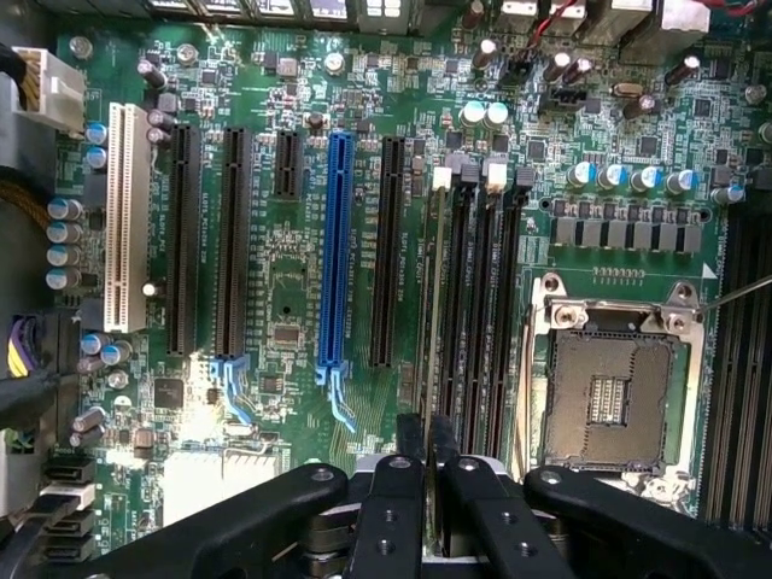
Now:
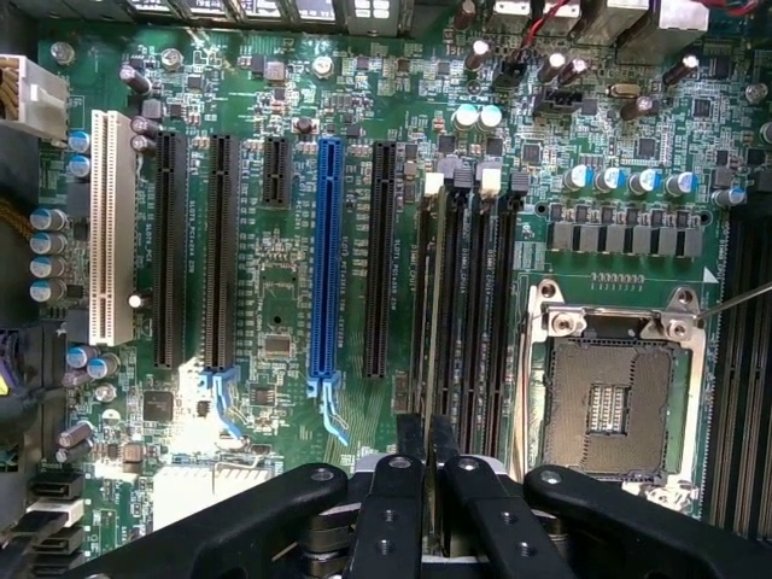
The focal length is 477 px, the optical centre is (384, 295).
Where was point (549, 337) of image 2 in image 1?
[551, 329]
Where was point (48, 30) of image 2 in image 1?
[68, 25]
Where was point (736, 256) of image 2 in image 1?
[734, 252]
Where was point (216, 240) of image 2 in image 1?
[228, 231]
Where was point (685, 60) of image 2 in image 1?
[687, 61]
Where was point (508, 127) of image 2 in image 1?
[514, 124]
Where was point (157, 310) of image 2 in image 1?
[170, 299]
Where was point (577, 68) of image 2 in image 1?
[581, 67]
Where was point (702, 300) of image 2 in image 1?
[701, 296]
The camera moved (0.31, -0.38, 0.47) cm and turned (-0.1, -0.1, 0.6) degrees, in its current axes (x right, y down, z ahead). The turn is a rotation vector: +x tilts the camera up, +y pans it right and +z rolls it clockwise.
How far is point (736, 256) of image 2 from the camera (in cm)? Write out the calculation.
Same point in image 1: (734, 252)
Lens distortion: small
With the camera's turn undone = (734, 252) rotated by (0.1, 0.1, -0.6) degrees = (735, 247)
Parallax in y = 247 - 256 = -9 px, too small to triangulate
Depth ~ 18.5 cm
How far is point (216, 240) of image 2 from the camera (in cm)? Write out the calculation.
Same point in image 1: (228, 231)
Lens distortion: small
With the camera's turn undone = (228, 231) rotated by (0.1, 0.1, -0.6) degrees = (228, 232)
Parallax in x = 228 - 216 = 12 px
Pixels from centre = 228 - 384 = -156 px
Depth = (focal length * move right - pixels from centre * move ahead) / parallax = (477 * 0.31 - (-156) * 0.47) / 12 = (147.87 - (-73.32)) / 12 = 221.19 / 12 = 18.4 cm
